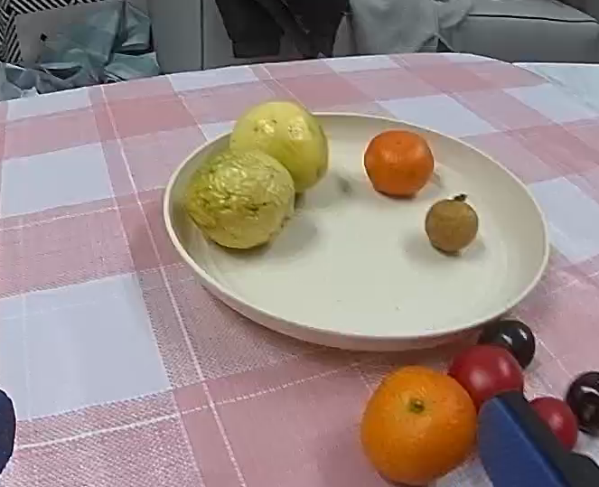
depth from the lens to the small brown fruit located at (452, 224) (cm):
28
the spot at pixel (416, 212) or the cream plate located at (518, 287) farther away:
spot at pixel (416, 212)
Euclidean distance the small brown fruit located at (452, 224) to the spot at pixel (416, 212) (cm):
4
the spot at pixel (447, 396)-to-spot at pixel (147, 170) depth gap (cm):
17
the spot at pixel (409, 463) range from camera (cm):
17
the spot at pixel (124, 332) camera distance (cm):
24
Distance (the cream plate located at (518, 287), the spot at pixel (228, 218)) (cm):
14
